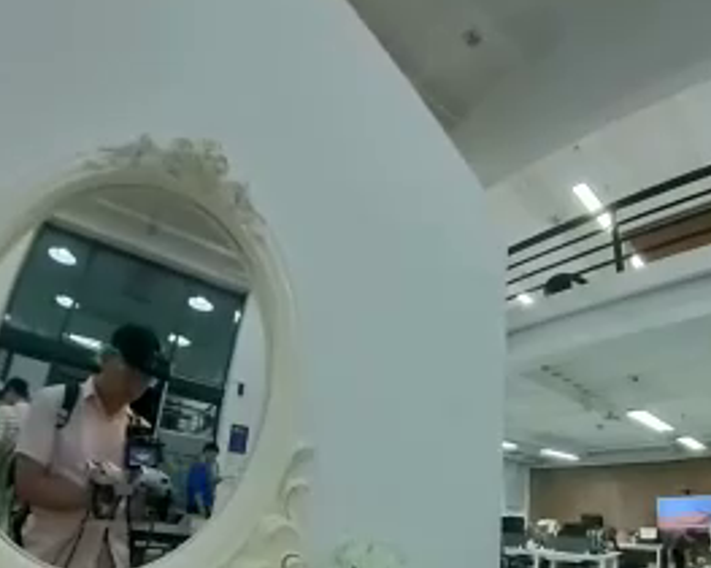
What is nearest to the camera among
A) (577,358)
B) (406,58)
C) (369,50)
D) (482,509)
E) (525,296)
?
(482,509)

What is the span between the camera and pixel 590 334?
2.839m

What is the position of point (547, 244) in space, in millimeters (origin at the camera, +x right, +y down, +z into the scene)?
(1913, -474, 3946)

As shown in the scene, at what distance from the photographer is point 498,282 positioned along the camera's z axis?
125.1cm

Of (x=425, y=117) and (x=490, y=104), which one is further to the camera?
(x=490, y=104)

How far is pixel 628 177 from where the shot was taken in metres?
4.499

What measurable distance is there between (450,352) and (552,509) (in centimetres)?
574.6

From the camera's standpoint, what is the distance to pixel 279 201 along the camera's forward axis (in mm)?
823

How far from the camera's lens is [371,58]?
120.2 centimetres

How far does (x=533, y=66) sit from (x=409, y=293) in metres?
4.458

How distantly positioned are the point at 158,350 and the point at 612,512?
6653 mm

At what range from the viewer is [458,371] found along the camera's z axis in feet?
3.249

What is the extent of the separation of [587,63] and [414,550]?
495.0 centimetres

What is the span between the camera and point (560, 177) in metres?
4.956

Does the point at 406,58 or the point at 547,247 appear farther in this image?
the point at 406,58

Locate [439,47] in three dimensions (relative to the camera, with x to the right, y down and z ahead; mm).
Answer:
(786, -2676, 4465)

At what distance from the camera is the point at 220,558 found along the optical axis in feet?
1.652

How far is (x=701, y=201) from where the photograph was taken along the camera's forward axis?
105.50 inches

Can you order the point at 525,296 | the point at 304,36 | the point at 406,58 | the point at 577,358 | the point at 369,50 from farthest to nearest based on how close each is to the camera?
the point at 406,58 → the point at 525,296 → the point at 577,358 → the point at 369,50 → the point at 304,36

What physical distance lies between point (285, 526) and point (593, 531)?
20.015 feet

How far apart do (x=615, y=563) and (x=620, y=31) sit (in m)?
6.834

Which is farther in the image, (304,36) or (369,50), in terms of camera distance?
(369,50)

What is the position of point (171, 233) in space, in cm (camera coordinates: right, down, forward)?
(-30.3, -8.9, 70.6)
